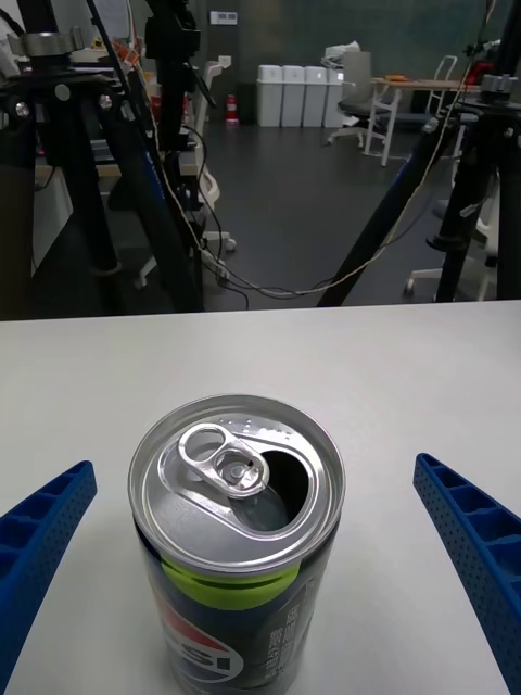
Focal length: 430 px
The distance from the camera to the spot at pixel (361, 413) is 26 cm.
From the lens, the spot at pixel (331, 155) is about 461 cm away.
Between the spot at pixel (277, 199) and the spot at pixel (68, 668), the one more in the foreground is the spot at pixel (68, 668).
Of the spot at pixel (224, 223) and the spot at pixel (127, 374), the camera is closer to the spot at pixel (127, 374).
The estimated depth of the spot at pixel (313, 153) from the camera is 463 cm.
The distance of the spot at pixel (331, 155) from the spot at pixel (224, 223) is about 241 cm.
